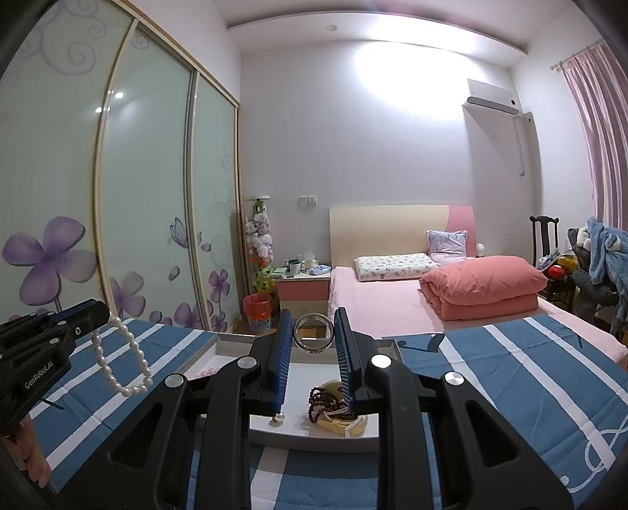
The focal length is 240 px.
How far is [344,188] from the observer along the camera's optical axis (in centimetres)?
218.3

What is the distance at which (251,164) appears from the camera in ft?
7.352

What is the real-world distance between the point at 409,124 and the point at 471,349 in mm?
2304

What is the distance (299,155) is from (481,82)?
226.6 centimetres

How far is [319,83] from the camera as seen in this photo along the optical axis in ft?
6.693

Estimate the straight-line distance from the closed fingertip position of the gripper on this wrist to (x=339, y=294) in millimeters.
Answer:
1471

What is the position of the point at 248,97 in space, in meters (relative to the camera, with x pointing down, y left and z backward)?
(-1.689, 0.704, -2.135)

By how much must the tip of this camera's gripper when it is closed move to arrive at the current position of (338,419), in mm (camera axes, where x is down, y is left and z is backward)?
(146, -26, -93)

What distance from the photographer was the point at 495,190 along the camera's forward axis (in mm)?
1983

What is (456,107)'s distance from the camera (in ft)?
6.242

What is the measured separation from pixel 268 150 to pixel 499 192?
8.118 feet

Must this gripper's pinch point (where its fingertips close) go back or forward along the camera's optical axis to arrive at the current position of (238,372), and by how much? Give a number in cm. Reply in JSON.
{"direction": "back", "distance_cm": 6.0}

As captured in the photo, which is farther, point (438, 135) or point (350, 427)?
point (438, 135)

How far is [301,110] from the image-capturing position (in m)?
2.108

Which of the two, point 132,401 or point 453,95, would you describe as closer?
point 132,401

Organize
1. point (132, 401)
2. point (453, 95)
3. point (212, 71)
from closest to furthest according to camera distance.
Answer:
point (132, 401), point (212, 71), point (453, 95)

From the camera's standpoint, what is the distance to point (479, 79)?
5.835 feet

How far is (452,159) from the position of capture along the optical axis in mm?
2005

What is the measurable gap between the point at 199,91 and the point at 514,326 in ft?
7.209

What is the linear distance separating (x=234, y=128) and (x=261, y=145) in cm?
36.1

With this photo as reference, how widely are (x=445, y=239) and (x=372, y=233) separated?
683 mm

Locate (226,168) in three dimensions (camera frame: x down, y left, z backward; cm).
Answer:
(-78.4, 79.4, -200.2)

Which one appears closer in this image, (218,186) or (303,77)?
(218,186)

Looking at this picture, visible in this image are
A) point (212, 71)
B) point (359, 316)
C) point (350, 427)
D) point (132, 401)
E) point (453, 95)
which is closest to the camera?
point (350, 427)

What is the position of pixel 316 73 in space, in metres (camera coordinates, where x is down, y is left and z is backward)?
(-1.895, -0.031, -2.021)

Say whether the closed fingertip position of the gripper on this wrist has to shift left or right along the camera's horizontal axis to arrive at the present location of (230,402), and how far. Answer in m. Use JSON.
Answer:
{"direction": "left", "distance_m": 0.024}

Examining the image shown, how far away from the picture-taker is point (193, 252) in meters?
1.510
